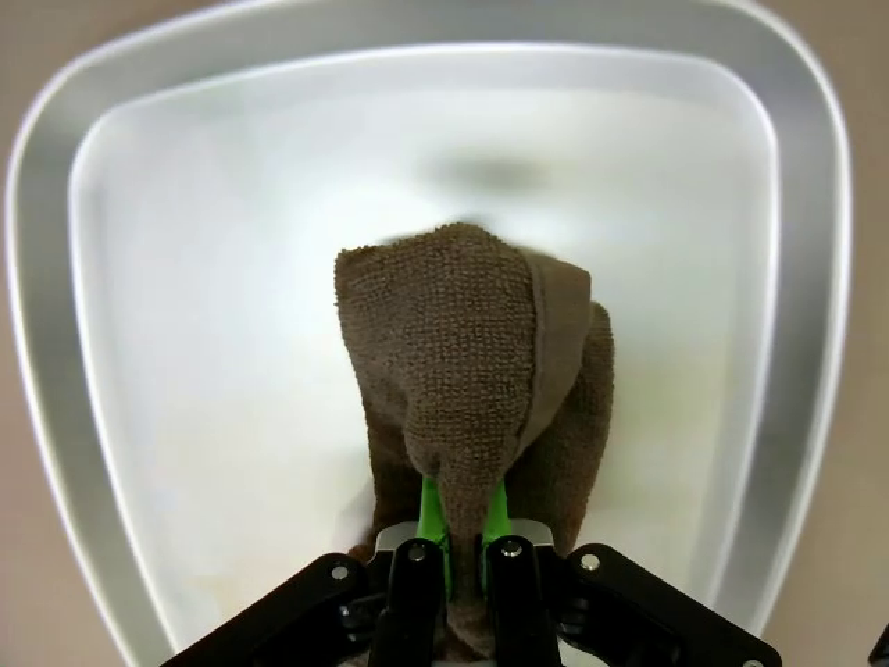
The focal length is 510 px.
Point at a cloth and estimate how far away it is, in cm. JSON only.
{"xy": [472, 377], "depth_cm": 11.7}
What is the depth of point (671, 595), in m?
0.091
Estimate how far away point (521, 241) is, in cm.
15.5
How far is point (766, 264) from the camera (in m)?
0.149
